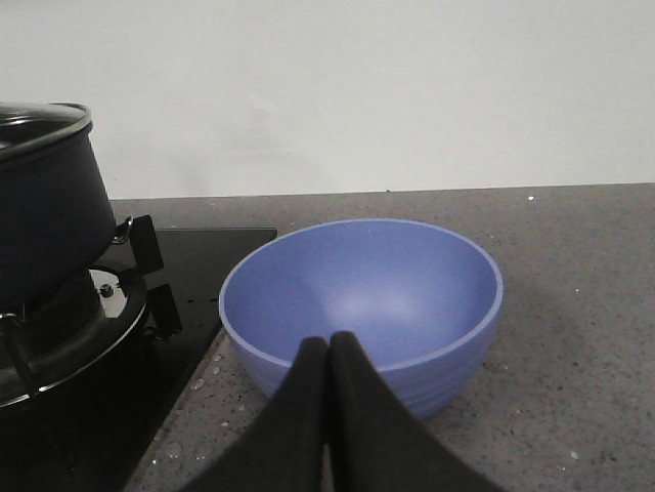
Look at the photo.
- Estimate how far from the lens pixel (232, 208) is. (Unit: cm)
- 57.1 cm
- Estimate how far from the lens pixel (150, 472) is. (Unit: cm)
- 26.0 cm
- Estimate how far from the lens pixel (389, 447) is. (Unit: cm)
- 7.0 cm
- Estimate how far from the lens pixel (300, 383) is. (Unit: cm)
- 8.9 cm
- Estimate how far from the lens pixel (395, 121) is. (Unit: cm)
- 54.7 cm
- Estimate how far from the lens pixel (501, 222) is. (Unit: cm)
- 47.1 cm
